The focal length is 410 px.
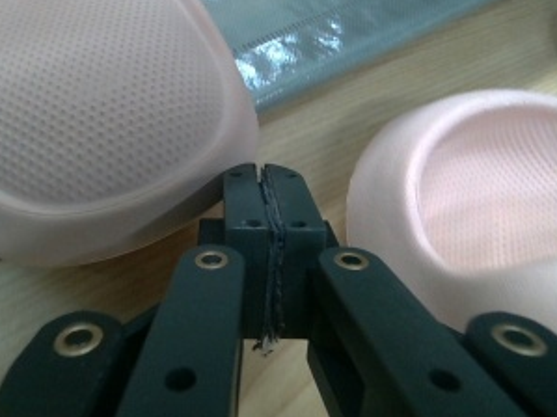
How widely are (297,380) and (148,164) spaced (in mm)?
72

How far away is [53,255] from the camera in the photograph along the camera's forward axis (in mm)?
94

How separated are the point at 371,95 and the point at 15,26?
12.4 centimetres

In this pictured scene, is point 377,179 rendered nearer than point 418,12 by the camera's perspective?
Yes

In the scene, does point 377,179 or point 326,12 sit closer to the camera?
point 377,179

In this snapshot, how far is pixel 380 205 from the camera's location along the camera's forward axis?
0.11 m

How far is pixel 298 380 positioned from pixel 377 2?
15.8cm

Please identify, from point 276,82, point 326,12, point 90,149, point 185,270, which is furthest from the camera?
point 326,12

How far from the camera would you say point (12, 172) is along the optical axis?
0.09 metres

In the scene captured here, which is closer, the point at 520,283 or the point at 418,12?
the point at 520,283

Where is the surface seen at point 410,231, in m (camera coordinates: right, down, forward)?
(0.031, 0.006, 0.100)

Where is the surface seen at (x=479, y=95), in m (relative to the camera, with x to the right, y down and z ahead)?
(0.054, -0.030, 0.115)

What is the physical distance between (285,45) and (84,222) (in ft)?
0.35

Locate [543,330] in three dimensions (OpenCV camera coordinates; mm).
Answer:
(40, 18, 66)

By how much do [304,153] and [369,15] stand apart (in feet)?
0.25

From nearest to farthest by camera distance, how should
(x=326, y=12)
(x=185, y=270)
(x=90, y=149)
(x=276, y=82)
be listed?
1. (x=185, y=270)
2. (x=90, y=149)
3. (x=276, y=82)
4. (x=326, y=12)

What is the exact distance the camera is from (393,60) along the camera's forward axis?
0.571 feet

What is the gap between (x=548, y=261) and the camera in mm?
84

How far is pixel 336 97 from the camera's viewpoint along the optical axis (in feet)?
0.52

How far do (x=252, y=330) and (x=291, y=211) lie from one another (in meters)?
0.03

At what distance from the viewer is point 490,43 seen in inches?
7.56

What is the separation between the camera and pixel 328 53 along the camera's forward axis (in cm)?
16.0

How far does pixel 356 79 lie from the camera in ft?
0.54
